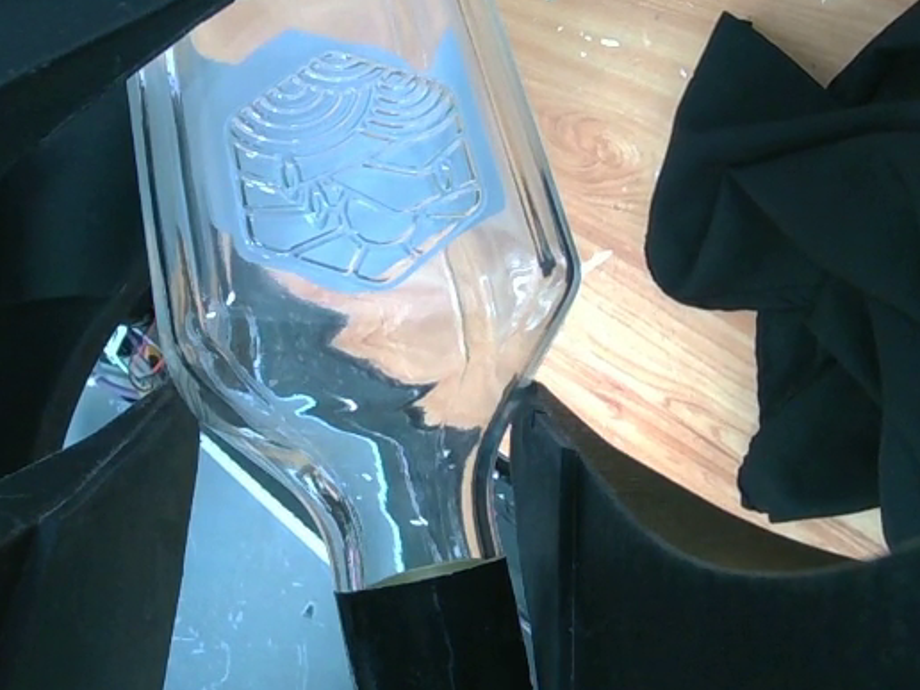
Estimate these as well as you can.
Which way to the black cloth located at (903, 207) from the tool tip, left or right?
right

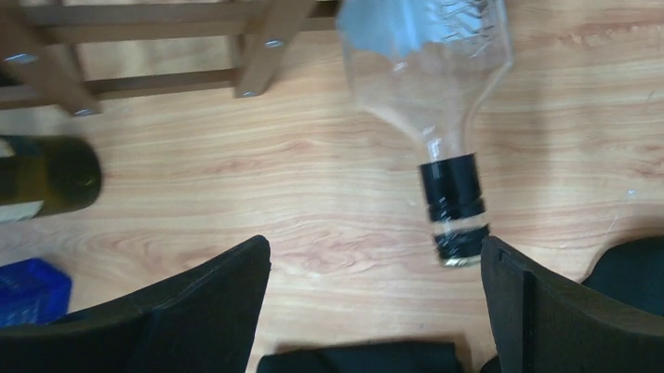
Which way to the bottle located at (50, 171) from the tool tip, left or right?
left

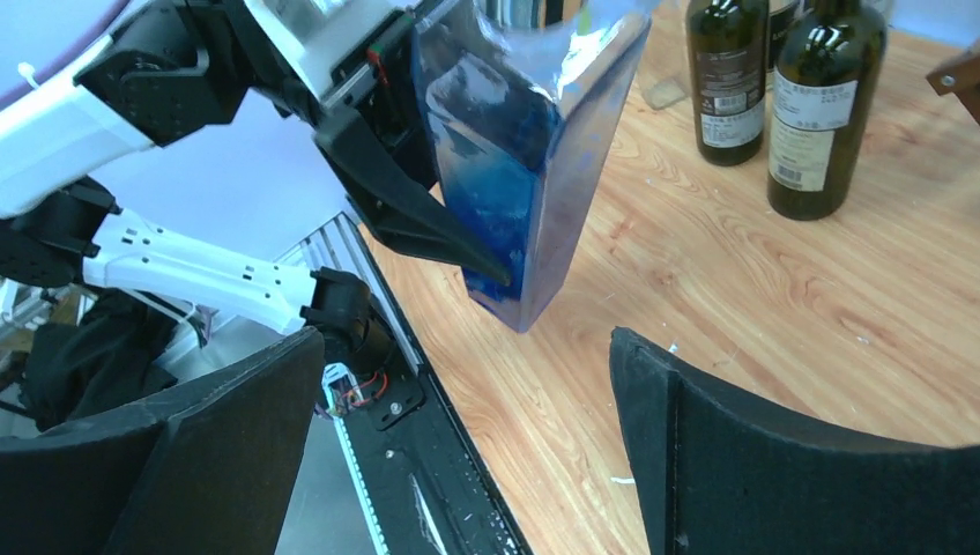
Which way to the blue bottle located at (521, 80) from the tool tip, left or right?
right

